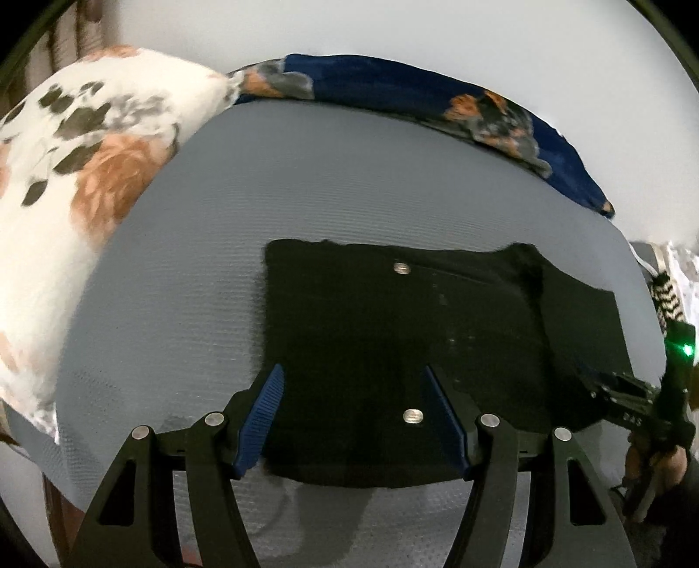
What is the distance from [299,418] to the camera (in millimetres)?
150

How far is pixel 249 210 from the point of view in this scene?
26.4 cm

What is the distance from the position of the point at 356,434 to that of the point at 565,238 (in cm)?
49.0

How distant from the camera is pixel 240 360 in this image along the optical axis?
0.651 feet

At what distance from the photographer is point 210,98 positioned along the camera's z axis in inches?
12.48

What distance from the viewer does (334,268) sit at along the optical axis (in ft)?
0.663

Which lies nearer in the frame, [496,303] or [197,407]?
[197,407]

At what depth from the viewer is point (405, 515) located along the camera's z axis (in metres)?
0.165

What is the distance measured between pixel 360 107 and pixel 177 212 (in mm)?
379

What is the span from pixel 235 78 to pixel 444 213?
1.534 feet

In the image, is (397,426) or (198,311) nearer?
(397,426)

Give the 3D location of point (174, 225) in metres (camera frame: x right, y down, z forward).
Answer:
(-0.190, -0.075, 0.239)

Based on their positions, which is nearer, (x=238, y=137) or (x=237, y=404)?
(x=237, y=404)

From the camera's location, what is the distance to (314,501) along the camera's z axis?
0.526ft

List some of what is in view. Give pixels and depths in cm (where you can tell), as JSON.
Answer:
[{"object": "white floral pillow", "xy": [74, 175]}, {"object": "pants", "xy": [393, 332], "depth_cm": 18.9}, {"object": "navy floral blanket", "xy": [437, 96], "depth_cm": 37.4}]

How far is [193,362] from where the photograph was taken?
18.9 centimetres

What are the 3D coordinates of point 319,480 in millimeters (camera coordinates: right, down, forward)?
(-19, 114, 138)

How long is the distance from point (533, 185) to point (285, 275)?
53.5 centimetres
